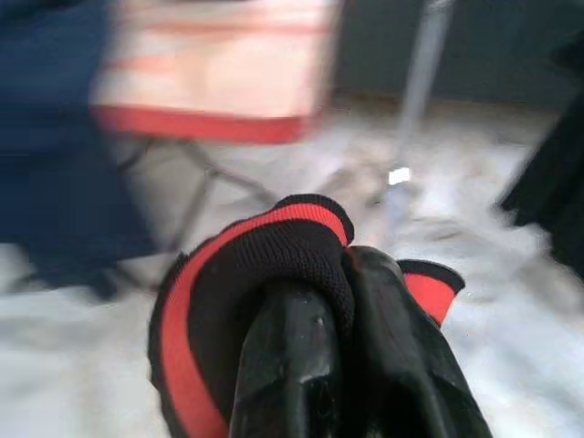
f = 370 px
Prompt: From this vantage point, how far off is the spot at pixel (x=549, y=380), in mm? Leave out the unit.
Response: 833

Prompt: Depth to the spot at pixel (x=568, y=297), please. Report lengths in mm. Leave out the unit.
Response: 946

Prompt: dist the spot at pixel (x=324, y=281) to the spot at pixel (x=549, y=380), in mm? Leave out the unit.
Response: 1020

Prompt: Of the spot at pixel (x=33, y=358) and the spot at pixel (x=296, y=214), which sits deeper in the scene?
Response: spot at pixel (x=33, y=358)

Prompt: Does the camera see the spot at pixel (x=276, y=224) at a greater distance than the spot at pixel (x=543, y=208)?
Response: no

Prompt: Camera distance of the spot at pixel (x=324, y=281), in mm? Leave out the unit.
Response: 68

